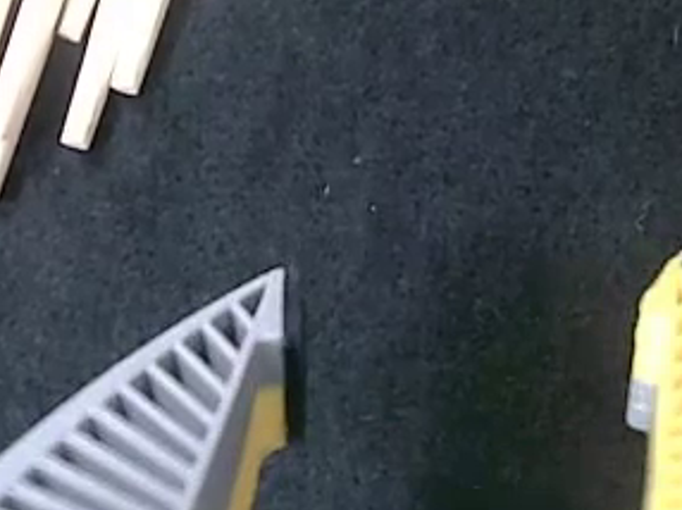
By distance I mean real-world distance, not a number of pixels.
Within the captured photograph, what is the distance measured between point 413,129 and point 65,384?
0.07 meters

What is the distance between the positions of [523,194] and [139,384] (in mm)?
71

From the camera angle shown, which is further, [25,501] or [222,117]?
[222,117]

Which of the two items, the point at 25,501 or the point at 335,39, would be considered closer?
the point at 25,501

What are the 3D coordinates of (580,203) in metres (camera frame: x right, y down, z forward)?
(0.035, -0.007, 0.157)

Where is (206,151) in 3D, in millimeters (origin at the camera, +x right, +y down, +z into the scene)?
(-21, -16, 168)

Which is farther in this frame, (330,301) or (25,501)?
(330,301)

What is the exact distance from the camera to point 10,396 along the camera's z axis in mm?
167

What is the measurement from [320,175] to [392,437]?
4.0 centimetres

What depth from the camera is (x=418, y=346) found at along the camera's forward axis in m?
0.16

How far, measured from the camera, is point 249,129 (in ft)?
0.55

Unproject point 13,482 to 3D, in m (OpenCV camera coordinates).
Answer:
(-0.028, 0.019, 0.096)

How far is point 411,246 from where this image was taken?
6.30 inches

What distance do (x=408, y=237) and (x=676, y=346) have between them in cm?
4.8

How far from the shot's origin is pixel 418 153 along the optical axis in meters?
0.16

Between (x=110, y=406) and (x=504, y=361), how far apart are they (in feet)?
0.22

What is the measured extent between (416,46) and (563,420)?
0.06 metres

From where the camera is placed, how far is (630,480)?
15.0 centimetres

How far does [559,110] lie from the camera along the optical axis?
0.16 m

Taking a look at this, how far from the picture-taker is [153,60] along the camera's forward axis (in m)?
0.17

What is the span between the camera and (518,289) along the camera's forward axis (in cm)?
15.7
